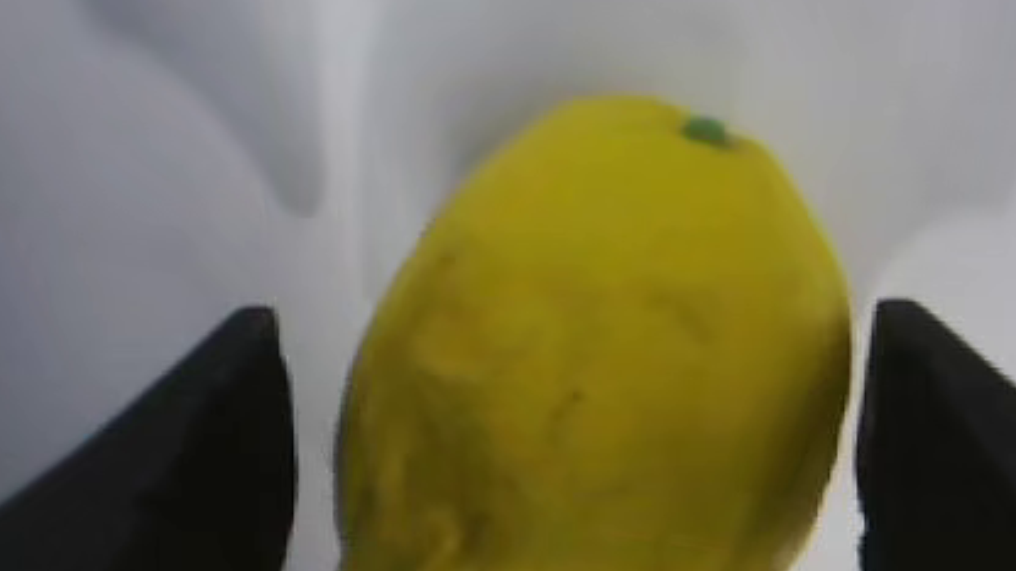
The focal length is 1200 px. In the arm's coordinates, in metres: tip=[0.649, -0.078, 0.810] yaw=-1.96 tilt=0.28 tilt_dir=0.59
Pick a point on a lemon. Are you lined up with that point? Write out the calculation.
Lemon: at (598, 425)
Spot straight below the gripper: (566, 385)
Offset right in the picture ≈ 0.008 m
Offset up in the picture ≈ 0.009 m (measured in the arm's xy plane; from this camera angle, the point appears below the landing spot)
Picture right, in the arm's axes = (cos(yaw), sin(yaw)) = (cos(-1.96), sin(-1.96)) = (-0.379, -0.925)
Picture up, in the arm's axes = (-sin(yaw), cos(yaw)) = (0.925, -0.379)
Move = offset right · picture right + offset up · picture up = 0.008 · (-0.379, -0.925) + 0.009 · (0.925, -0.379) = (0.005, -0.011) m
Target = tip + move = (0.649, -0.078) + (0.005, -0.011) = (0.654, -0.089) m
Distance to move = √(0.005² + (-0.011)²) = 0.012 m
Lined up (within 0.02 m)? 0.012 < 0.02, so yes
